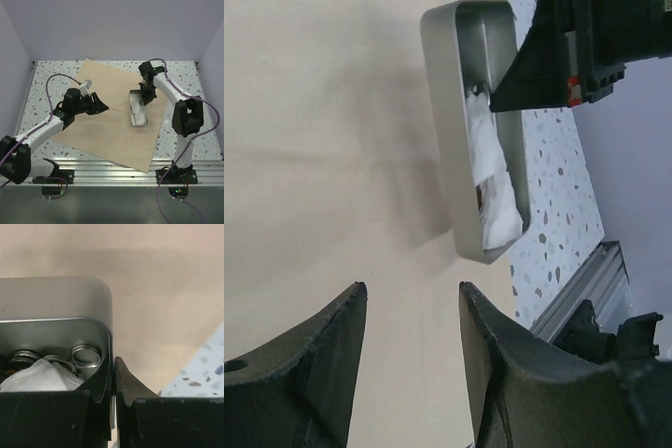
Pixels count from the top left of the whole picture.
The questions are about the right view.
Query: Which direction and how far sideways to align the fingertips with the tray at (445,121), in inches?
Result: right: 0.7 in
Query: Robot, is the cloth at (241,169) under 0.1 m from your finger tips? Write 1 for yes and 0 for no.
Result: 0
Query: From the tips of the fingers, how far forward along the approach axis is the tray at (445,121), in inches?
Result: approximately 6.4 in
